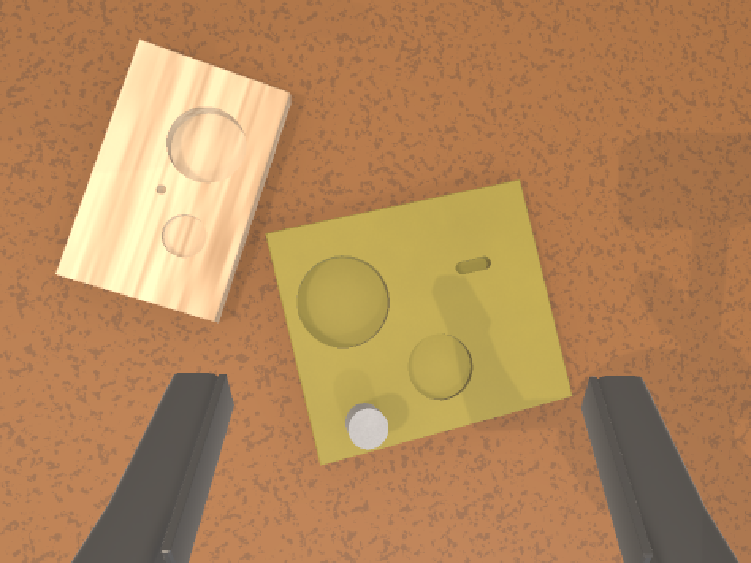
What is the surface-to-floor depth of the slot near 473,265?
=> 6 millimetres
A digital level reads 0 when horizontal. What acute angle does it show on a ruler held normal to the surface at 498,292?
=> 90 degrees
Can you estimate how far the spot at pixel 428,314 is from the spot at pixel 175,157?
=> 131 millimetres
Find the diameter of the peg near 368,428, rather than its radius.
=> 17 millimetres
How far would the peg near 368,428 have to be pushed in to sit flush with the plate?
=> 21 millimetres
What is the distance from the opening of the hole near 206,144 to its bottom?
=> 9 millimetres
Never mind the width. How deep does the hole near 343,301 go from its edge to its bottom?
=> 8 millimetres
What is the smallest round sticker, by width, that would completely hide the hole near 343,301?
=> 41 millimetres
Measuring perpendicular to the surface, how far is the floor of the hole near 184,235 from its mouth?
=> 4 millimetres
